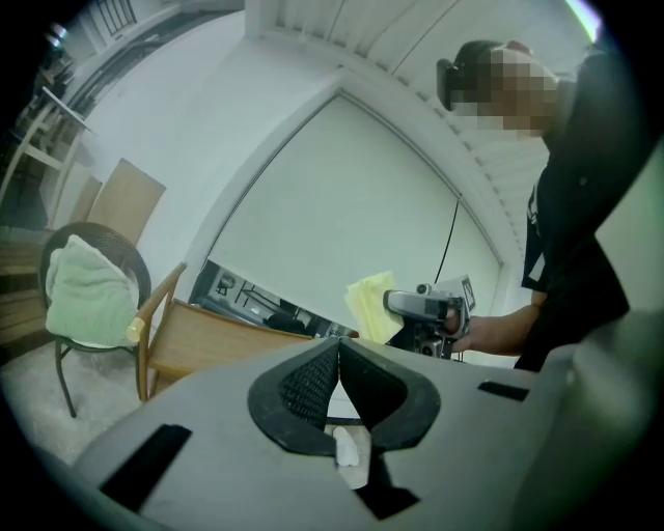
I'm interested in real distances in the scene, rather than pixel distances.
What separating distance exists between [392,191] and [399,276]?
27.62 inches

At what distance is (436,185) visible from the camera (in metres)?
1.36

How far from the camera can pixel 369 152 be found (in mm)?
1125

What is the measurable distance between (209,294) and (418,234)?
5.959 ft

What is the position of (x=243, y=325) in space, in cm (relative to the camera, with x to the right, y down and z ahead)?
(-36.0, 24.9, 54.5)

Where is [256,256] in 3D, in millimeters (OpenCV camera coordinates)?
(-473, -34, 897)

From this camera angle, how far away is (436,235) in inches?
52.69

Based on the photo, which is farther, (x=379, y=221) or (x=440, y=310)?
(x=379, y=221)

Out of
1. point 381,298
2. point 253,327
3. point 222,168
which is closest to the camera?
point 381,298

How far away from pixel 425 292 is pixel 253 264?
916 mm

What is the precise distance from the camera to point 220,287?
4.999 ft

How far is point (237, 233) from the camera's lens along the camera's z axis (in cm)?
85.9

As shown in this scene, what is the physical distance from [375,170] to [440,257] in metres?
1.01

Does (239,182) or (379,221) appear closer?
(239,182)

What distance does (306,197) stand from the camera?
3.226ft

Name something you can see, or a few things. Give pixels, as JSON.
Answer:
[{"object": "wicker chair", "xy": [113, 247]}]

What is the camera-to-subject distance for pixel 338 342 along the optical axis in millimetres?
102

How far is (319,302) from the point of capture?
3.326 feet
